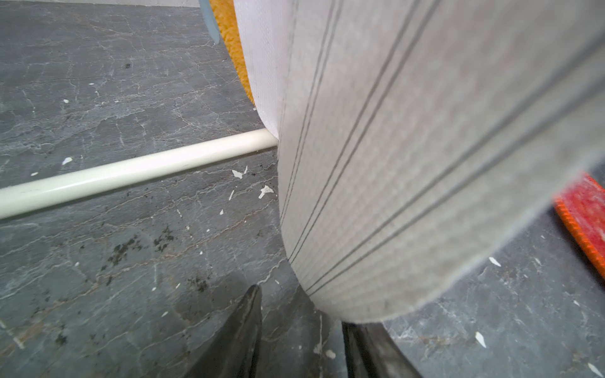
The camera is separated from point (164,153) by 124 millimeters.
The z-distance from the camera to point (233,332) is 67 millimeters.
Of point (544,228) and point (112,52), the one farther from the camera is point (112,52).
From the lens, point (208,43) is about 265 millimeters away.
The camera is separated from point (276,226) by 132 millimeters.
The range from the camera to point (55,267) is 104 millimeters.
